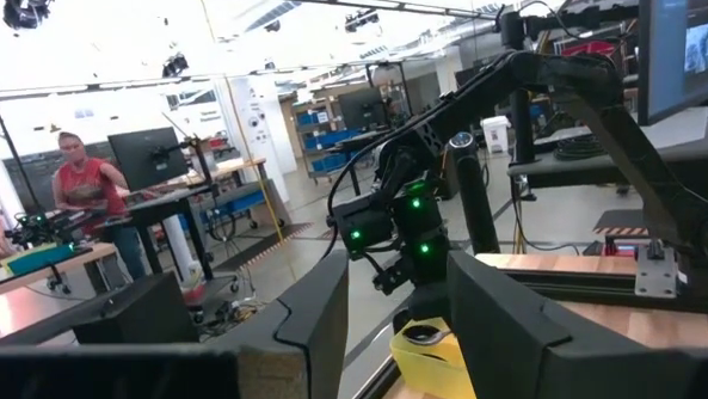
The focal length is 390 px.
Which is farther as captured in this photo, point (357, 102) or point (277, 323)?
point (357, 102)

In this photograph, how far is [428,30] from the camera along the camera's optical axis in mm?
5432

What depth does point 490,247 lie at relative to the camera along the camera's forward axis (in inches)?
81.13

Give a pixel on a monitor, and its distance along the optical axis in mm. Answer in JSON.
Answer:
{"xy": [146, 159], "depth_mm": 2956}

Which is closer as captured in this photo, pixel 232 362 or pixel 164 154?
pixel 232 362

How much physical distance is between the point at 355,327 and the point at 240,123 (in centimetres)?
378.7

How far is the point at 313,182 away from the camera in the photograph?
6443mm

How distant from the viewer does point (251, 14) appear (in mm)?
4884

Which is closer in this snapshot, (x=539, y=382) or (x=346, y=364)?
(x=539, y=382)

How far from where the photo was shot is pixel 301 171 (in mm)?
6369

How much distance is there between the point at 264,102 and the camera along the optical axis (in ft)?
18.988

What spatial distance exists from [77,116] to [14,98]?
0.557 metres

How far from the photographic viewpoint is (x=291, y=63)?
5.569 metres

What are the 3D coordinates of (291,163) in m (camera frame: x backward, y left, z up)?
(-5.998, 0.953, 0.564)

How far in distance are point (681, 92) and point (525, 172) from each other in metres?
0.358

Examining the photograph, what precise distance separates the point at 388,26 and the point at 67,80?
4.068 metres

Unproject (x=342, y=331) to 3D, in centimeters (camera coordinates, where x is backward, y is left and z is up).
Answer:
(-8.9, 0.3, -3.0)

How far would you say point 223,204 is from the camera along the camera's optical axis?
13.766 ft
